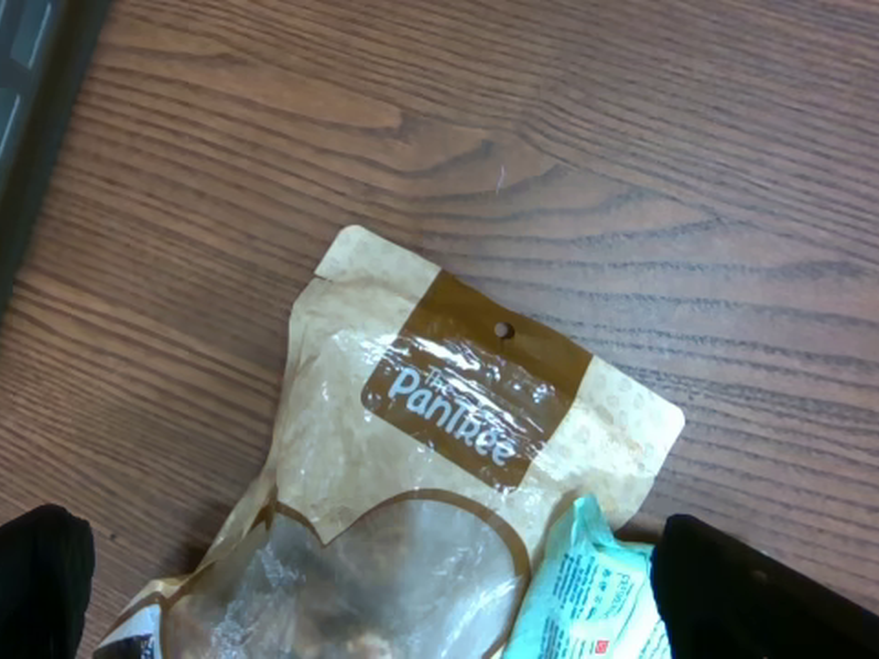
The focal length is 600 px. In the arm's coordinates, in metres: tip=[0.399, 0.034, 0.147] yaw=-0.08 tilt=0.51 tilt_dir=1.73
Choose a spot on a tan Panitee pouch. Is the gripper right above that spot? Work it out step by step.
Tan Panitee pouch: pixel (460, 421)
Spot straight below the gripper: (408, 436)
Error right in the image ≈ 0.019 m
Error up in the image ≈ 0.006 m
Image right, in the arm's axes = (cos(yaw), sin(yaw)) = (cos(-0.08), sin(-0.08)) = (0.997, -0.080)
Image up, in the arm's axes = (-sin(yaw), cos(yaw)) = (0.080, 0.997)
Move = error right × image right + error up × image up = 0.019 × (0.997, -0.080) + 0.006 × (0.080, 0.997) = (0.019, 0.004) m
Goal = tip + move = (0.399, 0.034) + (0.019, 0.004) = (0.418, 0.038) m
Distance to move = √(0.019² + 0.004²) = 0.019 m
Lined up (within 0.02 m)? 0.019 < 0.02, so yes
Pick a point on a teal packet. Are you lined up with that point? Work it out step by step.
Teal packet: pixel (590, 615)
Spot straight below the gripper: (408, 436)
Error right in the image ≈ 0.064 m
Error up in the image ≈ -0.059 m
Image right, in the arm's axes = (cos(yaw), sin(yaw)) = (cos(-0.08), sin(-0.08)) = (0.997, -0.080)
Image up, in the arm's axes = (-sin(yaw), cos(yaw)) = (0.080, 0.997)
Move = error right × image right + error up × image up = 0.064 × (0.997, -0.080) + (-0.059) × (0.080, 0.997) = (0.059, -0.064) m
Goal = tip + move = (0.399, 0.034) + (0.059, -0.064) = (0.458, -0.030) m
Distance to move = √(0.059² + (-0.064)²) = 0.087 m
Lined up (within 0.02 m)? 0.087 ≥ 0.02, so no
